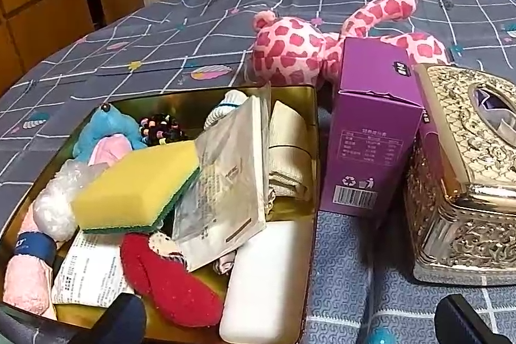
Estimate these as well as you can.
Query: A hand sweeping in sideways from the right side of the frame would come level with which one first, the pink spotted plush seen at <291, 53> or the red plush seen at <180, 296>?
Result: the pink spotted plush
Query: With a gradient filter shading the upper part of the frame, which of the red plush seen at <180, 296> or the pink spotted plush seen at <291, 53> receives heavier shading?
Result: the pink spotted plush
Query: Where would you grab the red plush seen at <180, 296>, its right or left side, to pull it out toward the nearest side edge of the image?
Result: left
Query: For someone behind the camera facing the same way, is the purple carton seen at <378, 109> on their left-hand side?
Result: no
